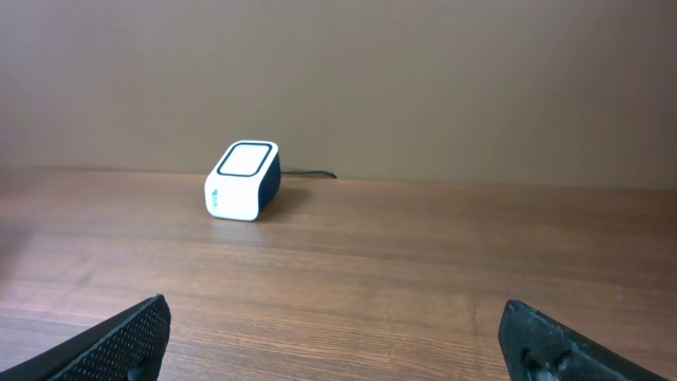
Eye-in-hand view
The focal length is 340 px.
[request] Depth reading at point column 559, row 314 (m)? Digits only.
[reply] 0.326
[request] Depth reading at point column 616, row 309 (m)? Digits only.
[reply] 0.329
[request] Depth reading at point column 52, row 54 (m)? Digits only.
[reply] 0.636
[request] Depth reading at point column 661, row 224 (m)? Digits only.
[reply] 0.458
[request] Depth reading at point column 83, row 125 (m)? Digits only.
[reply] 0.697
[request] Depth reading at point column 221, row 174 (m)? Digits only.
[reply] 0.517
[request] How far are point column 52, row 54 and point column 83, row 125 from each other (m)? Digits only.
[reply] 0.136
